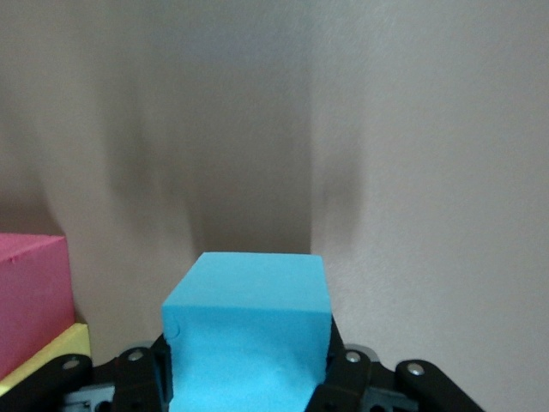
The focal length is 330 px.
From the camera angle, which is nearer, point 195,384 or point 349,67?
point 195,384

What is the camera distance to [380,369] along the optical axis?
0.379ft

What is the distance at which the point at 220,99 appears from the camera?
0.18 meters

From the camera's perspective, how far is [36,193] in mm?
203

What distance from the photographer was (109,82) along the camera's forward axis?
0.19m

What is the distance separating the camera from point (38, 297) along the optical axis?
0.621 ft

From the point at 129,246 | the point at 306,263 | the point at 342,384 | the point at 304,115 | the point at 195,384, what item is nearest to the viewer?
the point at 342,384

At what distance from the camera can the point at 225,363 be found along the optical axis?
0.387 ft

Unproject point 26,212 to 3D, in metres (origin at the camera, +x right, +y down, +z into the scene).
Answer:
(-0.157, 0.002, 0.206)

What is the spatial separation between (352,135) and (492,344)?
15.4 cm

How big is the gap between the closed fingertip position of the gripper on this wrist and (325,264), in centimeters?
6.0

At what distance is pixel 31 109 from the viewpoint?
0.19 meters

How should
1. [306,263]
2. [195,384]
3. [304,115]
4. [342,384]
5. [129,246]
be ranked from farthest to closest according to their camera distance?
[129,246] > [304,115] > [306,263] > [195,384] > [342,384]

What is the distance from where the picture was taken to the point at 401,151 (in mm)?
184

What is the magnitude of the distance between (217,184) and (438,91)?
0.13 metres

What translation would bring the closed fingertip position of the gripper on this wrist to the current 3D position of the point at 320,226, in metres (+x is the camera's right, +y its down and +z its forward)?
(0.035, -0.053, 0.030)

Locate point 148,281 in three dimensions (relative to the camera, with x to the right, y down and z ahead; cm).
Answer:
(-8.1, 4.5, 20.8)

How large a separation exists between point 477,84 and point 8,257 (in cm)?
26.3

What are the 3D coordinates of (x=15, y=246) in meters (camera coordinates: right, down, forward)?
(-0.148, 0.021, 0.187)

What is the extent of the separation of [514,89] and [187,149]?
0.592ft

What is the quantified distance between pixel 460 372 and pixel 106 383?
201mm

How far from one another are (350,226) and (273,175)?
53 mm

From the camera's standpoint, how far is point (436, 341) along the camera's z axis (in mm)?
202

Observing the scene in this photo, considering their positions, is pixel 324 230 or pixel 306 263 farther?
pixel 324 230

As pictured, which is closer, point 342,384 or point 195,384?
point 342,384

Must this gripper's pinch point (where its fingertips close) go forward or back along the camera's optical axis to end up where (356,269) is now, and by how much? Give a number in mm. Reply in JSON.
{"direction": "forward", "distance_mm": 33}

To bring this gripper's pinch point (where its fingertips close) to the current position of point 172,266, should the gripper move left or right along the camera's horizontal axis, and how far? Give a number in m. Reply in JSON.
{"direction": "left", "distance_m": 0.054}
